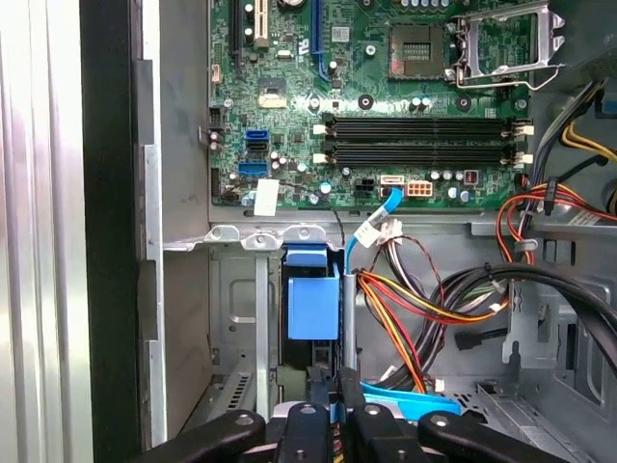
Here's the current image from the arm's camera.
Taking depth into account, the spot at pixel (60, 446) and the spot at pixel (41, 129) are 27 cm apart.
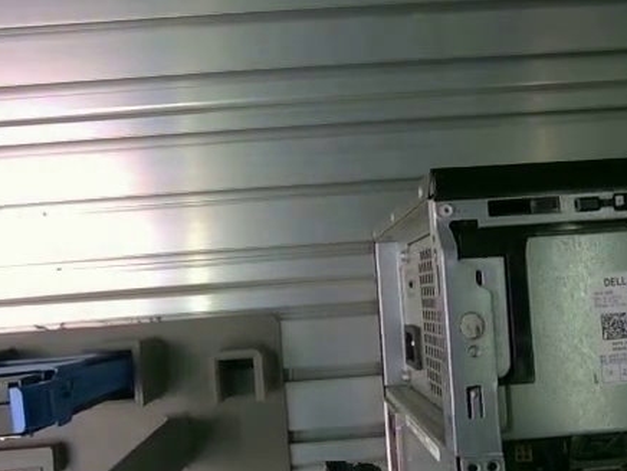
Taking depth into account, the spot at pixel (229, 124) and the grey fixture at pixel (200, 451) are 21 cm apart.
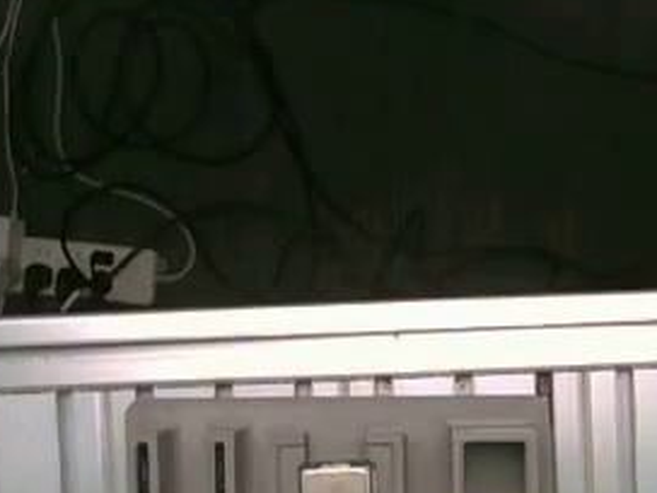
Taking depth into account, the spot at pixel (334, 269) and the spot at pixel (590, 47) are 46 cm apart.
